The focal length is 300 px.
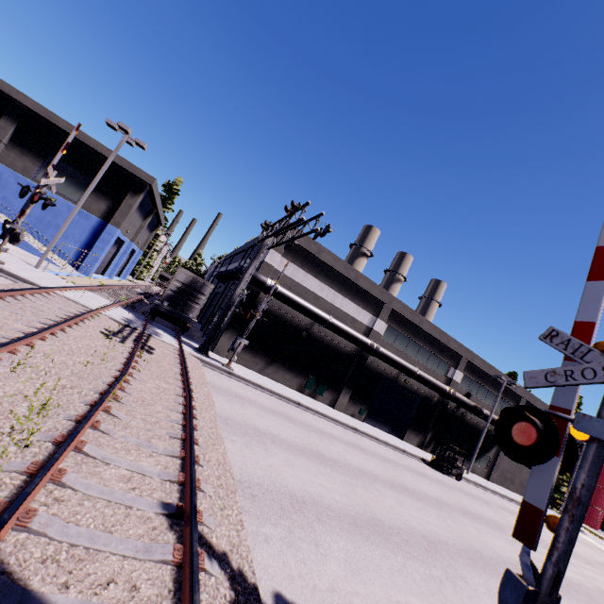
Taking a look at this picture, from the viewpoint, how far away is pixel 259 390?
1808cm

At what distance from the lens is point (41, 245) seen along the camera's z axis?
24.9 metres

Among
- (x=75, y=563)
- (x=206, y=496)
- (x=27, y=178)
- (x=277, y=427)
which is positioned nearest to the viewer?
(x=75, y=563)

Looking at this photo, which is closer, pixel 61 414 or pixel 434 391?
pixel 61 414

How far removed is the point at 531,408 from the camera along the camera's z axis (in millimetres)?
4051

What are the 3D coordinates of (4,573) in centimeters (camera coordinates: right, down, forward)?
(-280, 255, 284)

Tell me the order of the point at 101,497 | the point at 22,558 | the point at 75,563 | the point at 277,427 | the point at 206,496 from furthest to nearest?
the point at 277,427, the point at 206,496, the point at 101,497, the point at 75,563, the point at 22,558

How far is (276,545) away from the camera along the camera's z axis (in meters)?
5.48

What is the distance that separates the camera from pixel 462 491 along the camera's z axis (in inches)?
808

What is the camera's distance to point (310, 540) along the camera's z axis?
6160mm

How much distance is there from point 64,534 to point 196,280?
698 inches

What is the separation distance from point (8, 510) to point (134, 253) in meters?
46.8

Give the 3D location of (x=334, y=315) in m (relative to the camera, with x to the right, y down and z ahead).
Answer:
(2.66, 1.12, 24.69)

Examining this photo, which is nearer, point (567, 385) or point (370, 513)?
point (567, 385)

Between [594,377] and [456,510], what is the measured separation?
14.8m

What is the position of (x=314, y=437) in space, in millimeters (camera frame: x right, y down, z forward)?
(599, 6369, 14203)

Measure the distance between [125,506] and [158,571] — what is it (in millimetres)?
1140

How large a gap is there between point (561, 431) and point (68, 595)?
227 inches

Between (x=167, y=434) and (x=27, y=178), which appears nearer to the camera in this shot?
(x=167, y=434)

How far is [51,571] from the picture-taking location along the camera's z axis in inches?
120

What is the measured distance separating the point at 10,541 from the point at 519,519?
5.75 m

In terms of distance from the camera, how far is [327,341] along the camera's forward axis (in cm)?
2458

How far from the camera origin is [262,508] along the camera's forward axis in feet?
21.0
